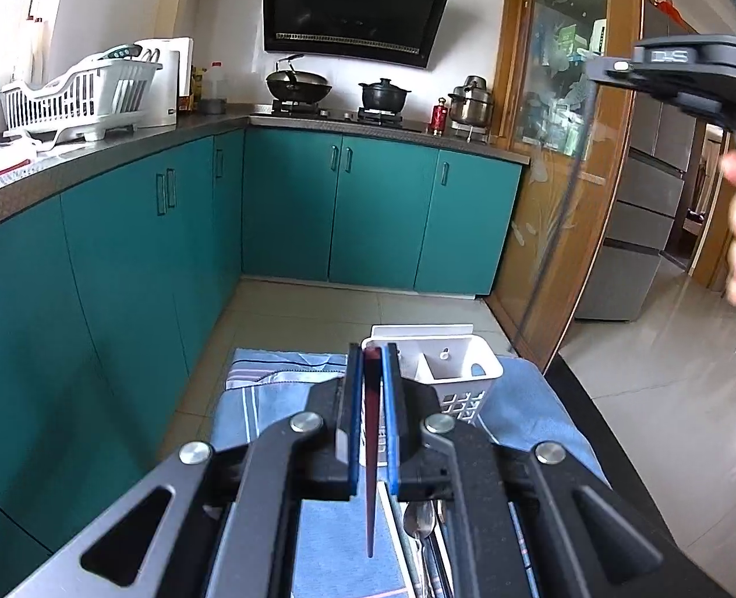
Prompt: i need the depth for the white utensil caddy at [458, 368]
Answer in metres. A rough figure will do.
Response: ~0.4 m

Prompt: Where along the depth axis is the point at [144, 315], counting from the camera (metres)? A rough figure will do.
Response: ~0.7 m

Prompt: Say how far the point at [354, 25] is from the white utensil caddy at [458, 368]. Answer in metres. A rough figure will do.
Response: ~1.8 m

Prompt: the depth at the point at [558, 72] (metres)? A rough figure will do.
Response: ~1.2 m

